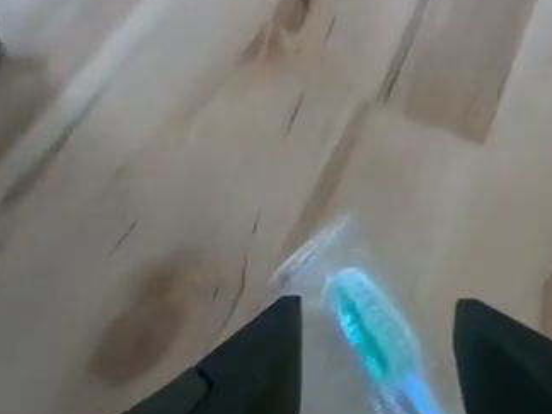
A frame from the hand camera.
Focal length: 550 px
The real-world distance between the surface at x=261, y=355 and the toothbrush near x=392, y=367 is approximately 7.2 centimetres.
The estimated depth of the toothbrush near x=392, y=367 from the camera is 13.9 centimetres.
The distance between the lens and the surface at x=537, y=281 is 15.6 centimetres.
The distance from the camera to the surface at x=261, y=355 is 7.8 centimetres.
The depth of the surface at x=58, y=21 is 20.3 centimetres.
